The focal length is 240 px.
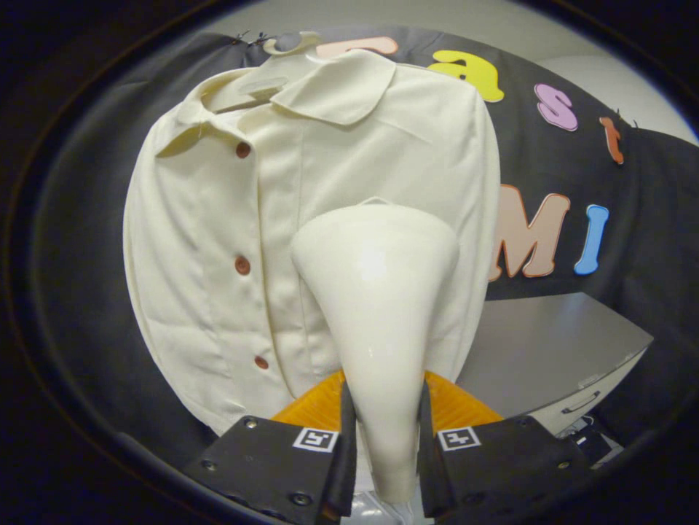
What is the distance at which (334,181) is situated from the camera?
0.159m

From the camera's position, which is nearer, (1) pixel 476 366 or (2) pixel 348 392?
(2) pixel 348 392

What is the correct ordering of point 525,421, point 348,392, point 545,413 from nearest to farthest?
point 525,421
point 348,392
point 545,413

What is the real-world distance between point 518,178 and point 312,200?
612 mm

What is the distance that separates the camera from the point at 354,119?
142 millimetres

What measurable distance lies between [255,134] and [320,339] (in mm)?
193

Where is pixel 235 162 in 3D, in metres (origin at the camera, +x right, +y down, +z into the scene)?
(-0.093, -0.089, 0.157)

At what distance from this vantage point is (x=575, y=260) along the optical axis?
1.795 ft

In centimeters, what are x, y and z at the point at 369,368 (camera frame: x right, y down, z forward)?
(0.8, 6.1, 10.9)

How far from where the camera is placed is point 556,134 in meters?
0.412

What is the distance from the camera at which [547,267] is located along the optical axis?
1.860 ft

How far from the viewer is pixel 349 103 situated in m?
0.139

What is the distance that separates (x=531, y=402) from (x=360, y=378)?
258 millimetres

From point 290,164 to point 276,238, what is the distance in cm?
6.3

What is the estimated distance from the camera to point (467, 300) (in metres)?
0.177

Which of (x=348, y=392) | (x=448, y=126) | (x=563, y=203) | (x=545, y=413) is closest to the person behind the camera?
(x=348, y=392)

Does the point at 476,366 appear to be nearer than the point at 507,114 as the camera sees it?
Yes

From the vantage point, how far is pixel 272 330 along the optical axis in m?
0.192

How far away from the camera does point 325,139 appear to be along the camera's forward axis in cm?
15.0

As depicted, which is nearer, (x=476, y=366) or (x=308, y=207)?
(x=308, y=207)

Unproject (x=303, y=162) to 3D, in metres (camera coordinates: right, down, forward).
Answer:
(-0.036, -0.081, 0.156)

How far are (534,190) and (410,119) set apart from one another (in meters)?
0.592

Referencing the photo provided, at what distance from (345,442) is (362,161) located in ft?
0.595
